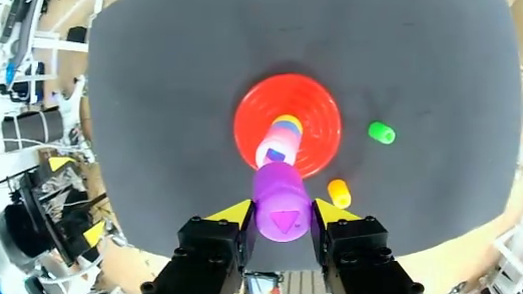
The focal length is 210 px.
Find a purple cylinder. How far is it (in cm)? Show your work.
Location: (284, 203)
Opposite edges: (256, 204), (310, 198)
Span in the image = √((310 - 256)² + (204 - 198)²) = 54 px
True span ≈ 2.9 cm
Distance from the camera = focal length × true span / span in the image = 210 × 2.9 / 54 = 11.3 cm
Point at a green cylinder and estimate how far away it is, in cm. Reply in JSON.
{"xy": [379, 131], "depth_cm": 30.6}
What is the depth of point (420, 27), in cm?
30.5
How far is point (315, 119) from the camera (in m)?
0.322
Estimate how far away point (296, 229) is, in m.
0.102
